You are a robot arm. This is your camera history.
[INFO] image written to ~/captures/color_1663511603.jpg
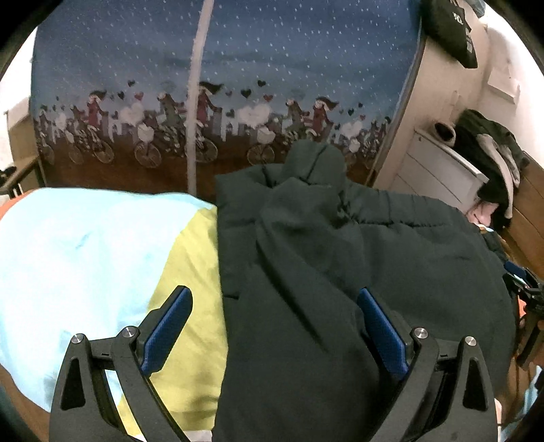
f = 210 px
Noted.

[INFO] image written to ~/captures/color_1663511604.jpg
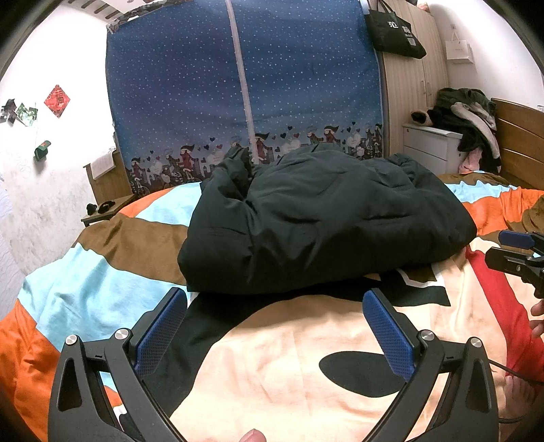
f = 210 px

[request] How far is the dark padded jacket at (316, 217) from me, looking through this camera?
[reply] 10.3 in
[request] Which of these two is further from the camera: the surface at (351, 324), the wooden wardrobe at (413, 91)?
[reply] The wooden wardrobe at (413, 91)
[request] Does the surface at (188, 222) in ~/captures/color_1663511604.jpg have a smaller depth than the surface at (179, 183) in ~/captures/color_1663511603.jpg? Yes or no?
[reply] Yes
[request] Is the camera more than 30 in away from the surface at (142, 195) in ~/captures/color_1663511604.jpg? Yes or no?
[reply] Yes
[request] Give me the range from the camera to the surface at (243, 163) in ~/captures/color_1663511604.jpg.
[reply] 14.9 in
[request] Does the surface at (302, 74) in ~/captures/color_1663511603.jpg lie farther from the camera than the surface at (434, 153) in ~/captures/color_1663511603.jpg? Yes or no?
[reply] No
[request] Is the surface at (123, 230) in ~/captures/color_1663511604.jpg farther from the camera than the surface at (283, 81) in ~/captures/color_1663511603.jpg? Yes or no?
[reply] No
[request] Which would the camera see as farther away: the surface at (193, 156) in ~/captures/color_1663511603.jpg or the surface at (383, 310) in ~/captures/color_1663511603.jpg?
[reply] The surface at (193, 156) in ~/captures/color_1663511603.jpg
